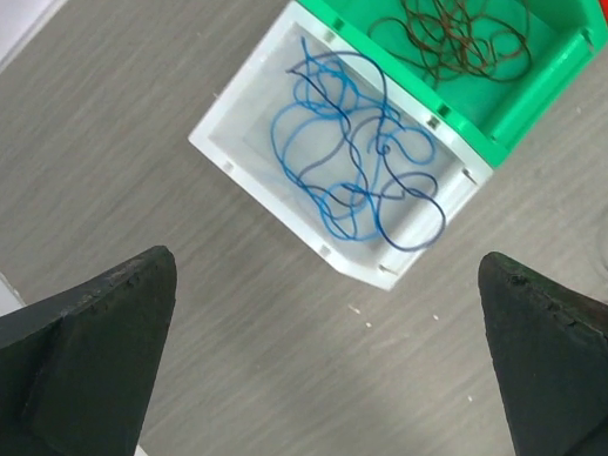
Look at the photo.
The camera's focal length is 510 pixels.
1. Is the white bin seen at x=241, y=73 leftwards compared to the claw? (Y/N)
Y.
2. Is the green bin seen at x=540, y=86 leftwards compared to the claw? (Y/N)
N.
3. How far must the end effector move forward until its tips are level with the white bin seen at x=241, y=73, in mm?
Approx. 202 millimetres.
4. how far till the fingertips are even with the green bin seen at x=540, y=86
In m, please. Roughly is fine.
0.20 metres from the fingertips.
